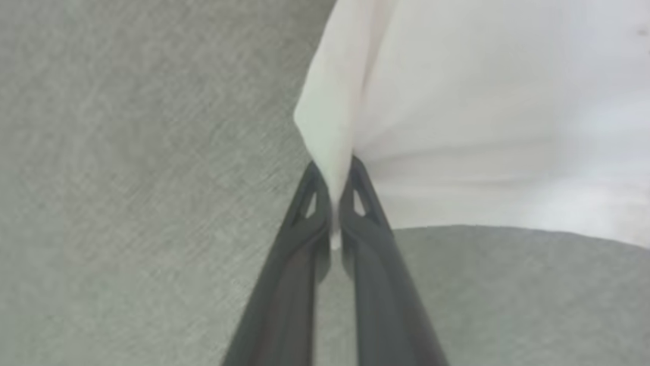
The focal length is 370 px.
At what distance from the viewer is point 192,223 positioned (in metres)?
0.159

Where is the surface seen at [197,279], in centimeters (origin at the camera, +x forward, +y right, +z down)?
(17.1, -5.6, 4.2)

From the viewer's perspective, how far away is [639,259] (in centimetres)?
12.1

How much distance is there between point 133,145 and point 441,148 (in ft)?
0.390

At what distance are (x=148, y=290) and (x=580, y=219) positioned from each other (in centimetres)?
18.2

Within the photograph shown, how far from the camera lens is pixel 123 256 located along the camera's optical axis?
17.7 centimetres

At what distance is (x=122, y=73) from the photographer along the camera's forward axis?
140mm

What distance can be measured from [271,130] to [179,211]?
0.185 feet

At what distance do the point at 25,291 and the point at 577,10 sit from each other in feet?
0.917

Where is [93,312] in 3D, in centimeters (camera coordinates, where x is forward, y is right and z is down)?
(20.0, -11.7, 6.5)

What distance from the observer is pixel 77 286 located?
0.639 ft

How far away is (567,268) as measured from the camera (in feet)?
0.420

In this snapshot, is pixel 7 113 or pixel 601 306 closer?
pixel 601 306

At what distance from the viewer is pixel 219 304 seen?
0.570ft

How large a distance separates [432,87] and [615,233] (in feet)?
0.262

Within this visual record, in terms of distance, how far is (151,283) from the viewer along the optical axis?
0.589 ft

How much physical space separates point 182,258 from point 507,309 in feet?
0.441

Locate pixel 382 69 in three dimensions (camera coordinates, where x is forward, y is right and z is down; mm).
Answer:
(105, 17, -33)

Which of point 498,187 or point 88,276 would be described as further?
point 88,276

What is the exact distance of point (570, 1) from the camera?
0.295ft

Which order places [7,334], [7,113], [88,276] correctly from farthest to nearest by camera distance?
[7,334]
[88,276]
[7,113]

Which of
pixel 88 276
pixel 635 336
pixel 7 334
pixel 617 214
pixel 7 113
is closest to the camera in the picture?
pixel 617 214

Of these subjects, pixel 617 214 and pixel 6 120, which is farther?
pixel 6 120
